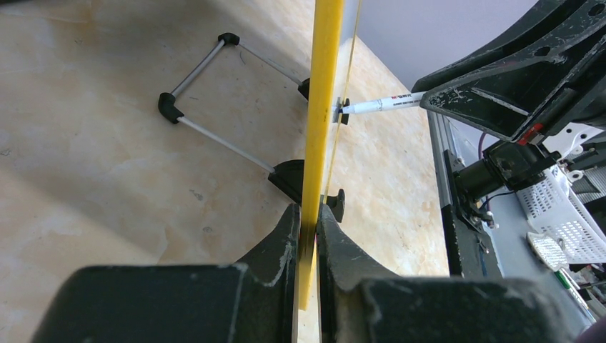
Q: distance camera the white marker
A: 22.9 cm
Q: Can you see if the white marker is left of the fingertips? Answer yes or no.
A: No
